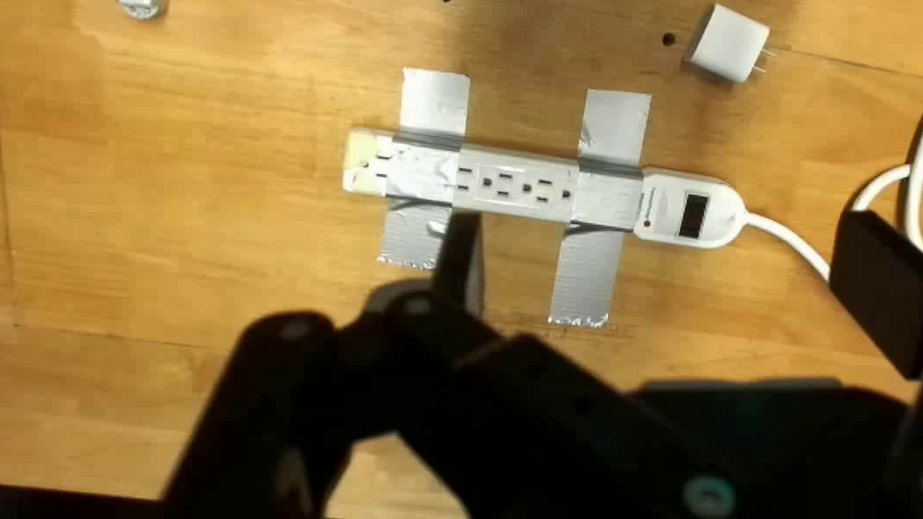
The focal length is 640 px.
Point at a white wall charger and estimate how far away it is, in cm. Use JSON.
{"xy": [728, 45], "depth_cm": 43.6}
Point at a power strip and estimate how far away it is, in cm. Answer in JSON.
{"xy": [521, 185], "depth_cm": 45.3}
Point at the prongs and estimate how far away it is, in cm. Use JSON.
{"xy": [765, 51], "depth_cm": 45.8}
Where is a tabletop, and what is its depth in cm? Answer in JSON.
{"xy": [232, 92], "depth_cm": 45.7}
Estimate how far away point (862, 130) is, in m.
0.478
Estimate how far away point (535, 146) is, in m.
0.473
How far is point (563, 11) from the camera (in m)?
0.448
